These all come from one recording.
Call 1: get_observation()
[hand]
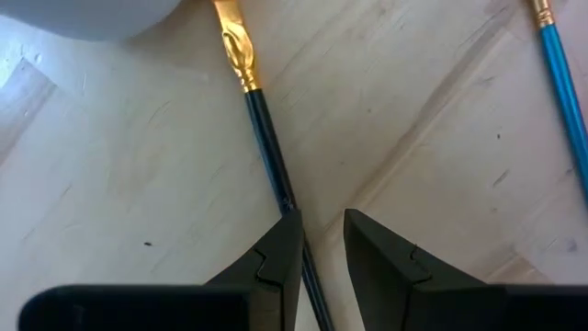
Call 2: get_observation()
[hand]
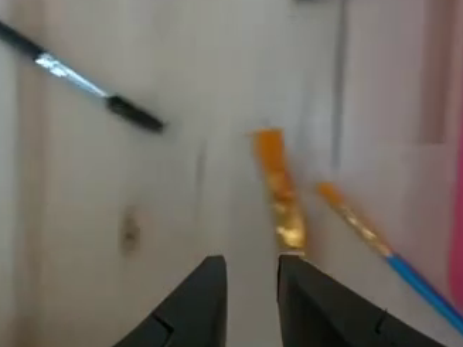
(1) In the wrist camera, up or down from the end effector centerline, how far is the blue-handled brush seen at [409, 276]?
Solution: down 1.6 in
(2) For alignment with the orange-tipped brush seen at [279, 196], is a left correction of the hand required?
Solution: nope
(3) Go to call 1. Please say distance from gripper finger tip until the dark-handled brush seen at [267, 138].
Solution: 1.6 in
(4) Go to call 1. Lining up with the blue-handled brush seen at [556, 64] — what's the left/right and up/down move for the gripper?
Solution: right 3.5 in and up 2.1 in
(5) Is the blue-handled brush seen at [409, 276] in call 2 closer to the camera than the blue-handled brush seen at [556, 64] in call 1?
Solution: nope
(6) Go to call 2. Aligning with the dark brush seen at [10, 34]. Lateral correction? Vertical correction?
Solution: left 3.5 in and up 2.1 in
